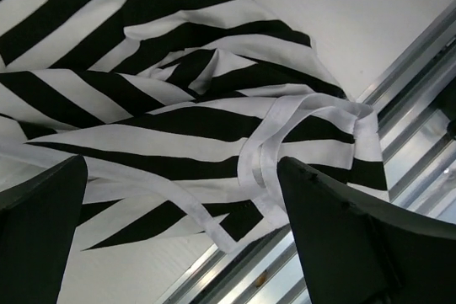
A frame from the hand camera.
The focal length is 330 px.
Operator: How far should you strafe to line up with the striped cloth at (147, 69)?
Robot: Left: 28 millimetres
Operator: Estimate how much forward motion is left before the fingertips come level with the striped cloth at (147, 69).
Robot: 98 millimetres
